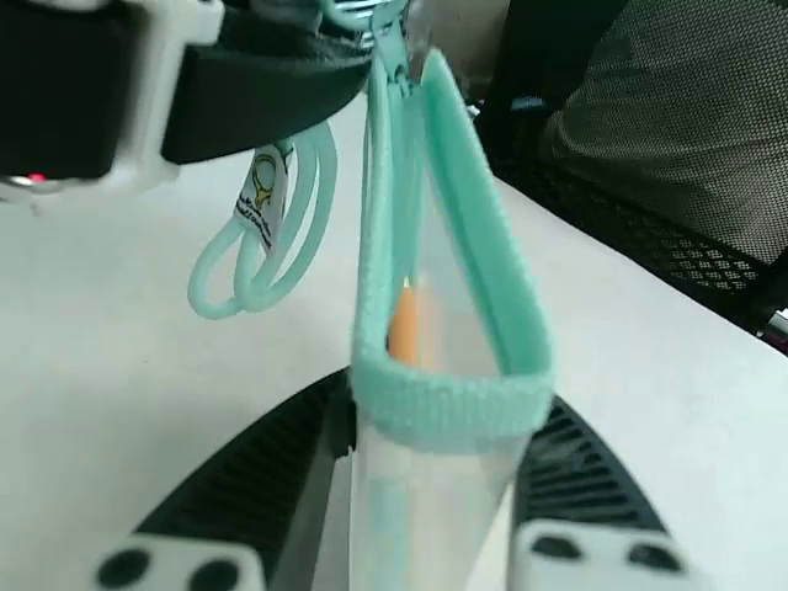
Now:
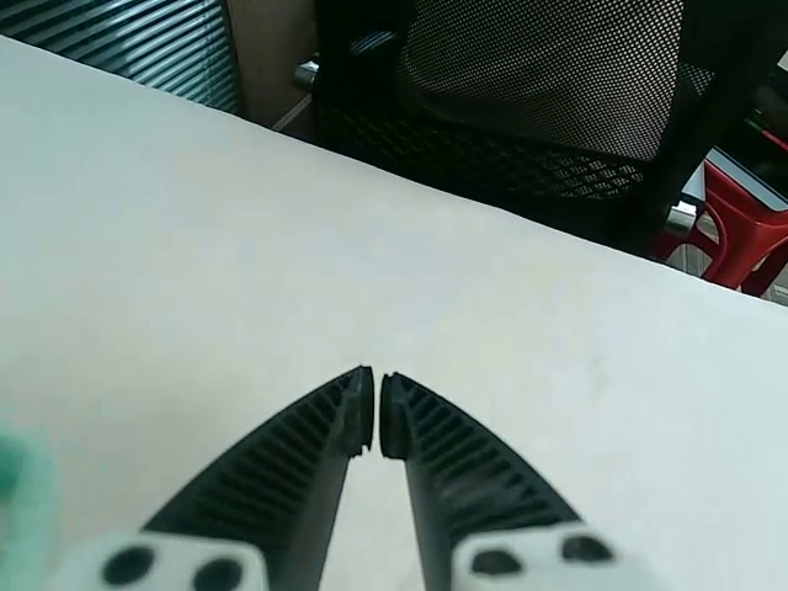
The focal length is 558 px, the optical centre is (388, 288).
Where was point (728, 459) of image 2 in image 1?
[772, 477]
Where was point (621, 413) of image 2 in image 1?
[684, 417]
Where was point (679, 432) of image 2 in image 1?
[732, 445]
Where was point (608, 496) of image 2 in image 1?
[664, 474]
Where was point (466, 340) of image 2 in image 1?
[560, 329]
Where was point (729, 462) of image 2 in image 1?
[772, 479]
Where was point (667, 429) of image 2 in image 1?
[723, 440]
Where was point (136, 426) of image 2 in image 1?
[294, 318]
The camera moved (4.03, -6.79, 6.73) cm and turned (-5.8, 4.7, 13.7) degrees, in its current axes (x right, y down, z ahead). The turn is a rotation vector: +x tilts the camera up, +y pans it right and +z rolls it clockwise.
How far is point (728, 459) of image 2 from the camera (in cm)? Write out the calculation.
Match in image 1: (772, 477)
Lens distortion: small
With the camera's turn undone = (772, 477) rotated by (5.8, -4.7, -13.7) degrees = (726, 325)
Parallax in y = 325 − 459 = -134 px
Pixels from centre = 325 − 288 = 37 px
Depth = (focal length × move down − pixels from centre × move ahead) ÷ parallax = (558 × (-6.79) − 37 × 6.73) ÷ (-134) = (-3788.82 − 249.01) ÷ (-134) = -4037.83 ÷ (-134) = 30.1 cm
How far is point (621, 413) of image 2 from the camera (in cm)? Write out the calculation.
Match in image 1: (684, 417)
Lens distortion: small
With the camera's turn undone = (684, 417) rotated by (5.8, -4.7, -13.7) degrees = (639, 291)
Parallax in y = 291 − 413 = -122 px
Pixels from centre = 291 − 288 = 3 px
Depth = (focal length × move down − pixels from centre × move ahead) ÷ parallax = (558 × (-6.79) − 3 × 6.73) ÷ (-122) = (-3788.82 − 20.19) ÷ (-122) = -3809.01 ÷ (-122) = 31.2 cm
